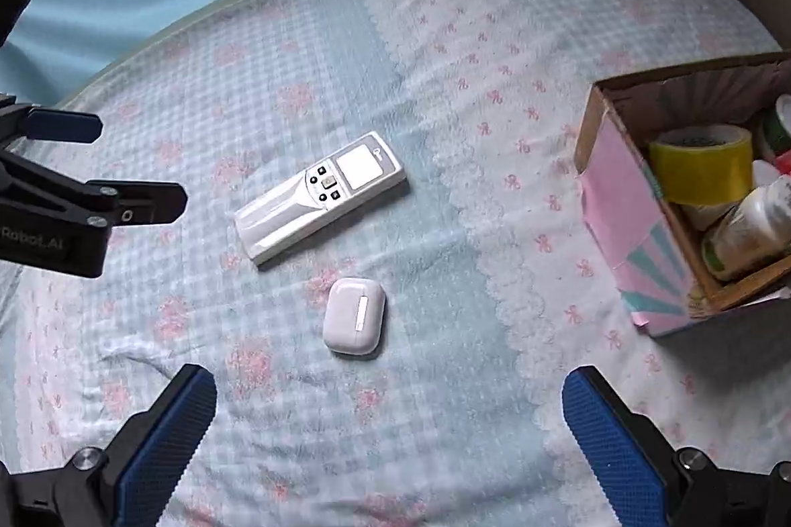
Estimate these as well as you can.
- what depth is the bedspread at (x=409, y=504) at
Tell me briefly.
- Along the camera's viewing axis, the bedspread at (x=409, y=504) is 25.4 cm out.
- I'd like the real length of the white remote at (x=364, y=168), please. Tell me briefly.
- At its longest, the white remote at (x=364, y=168) measures roughly 15.4 cm.
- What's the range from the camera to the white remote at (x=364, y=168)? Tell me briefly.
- The estimated depth of the white remote at (x=364, y=168) from the camera is 35.1 cm.
